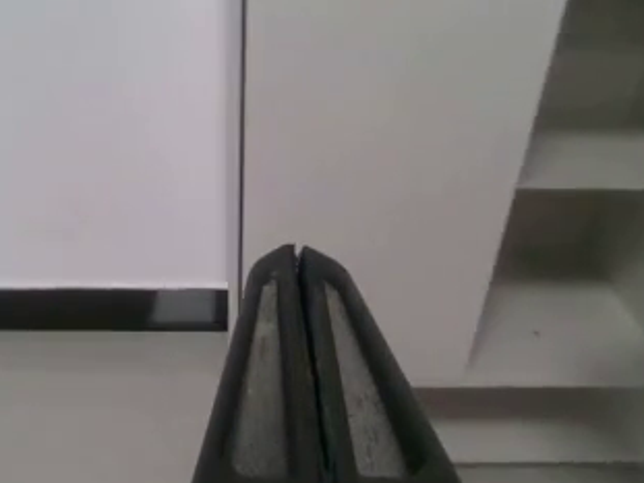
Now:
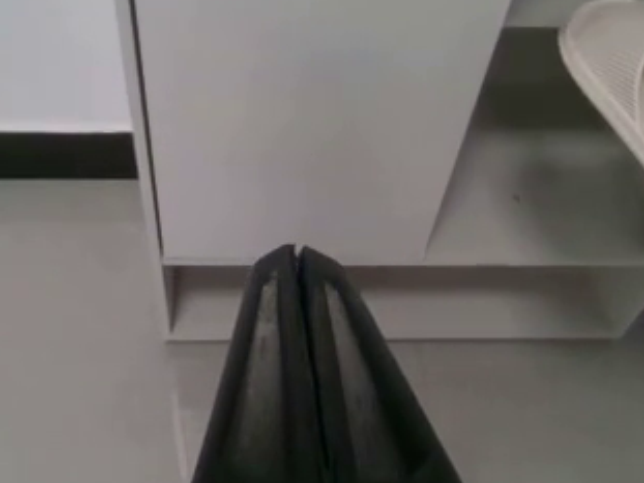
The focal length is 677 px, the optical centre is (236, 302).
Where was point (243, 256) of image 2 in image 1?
hidden
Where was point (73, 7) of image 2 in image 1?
[162, 186]
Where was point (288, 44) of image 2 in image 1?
[363, 202]
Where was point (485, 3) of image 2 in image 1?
[509, 172]
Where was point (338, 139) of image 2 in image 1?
[398, 277]
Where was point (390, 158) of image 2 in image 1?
[439, 292]
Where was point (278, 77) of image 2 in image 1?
[353, 228]
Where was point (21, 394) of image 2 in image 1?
out of view
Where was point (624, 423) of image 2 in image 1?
out of view
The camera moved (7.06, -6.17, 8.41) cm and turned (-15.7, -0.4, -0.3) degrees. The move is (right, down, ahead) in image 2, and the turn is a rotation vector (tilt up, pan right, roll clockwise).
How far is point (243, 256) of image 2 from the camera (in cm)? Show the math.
Match in image 1: hidden, so can't triangulate
Estimated depth ~ 53.0 cm
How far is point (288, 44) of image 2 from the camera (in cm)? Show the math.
Match in image 1: (363, 202)
Lens distortion: small
Without the rotation = (363, 202) rotated by (15.7, 0.4, 0.3) degrees = (380, 0)
Parallax in x = 380 - 288 = 92 px
Pixels from centre = 380 - 236 = 144 px
Depth = (focal length * move right - pixels from centre * move ahead) / parallax = (677 * 7.06 - 144 * 8.41) / 92 = (4779.62 - 1211.04) / 92 = 3568.58 / 92 = 38.8 cm
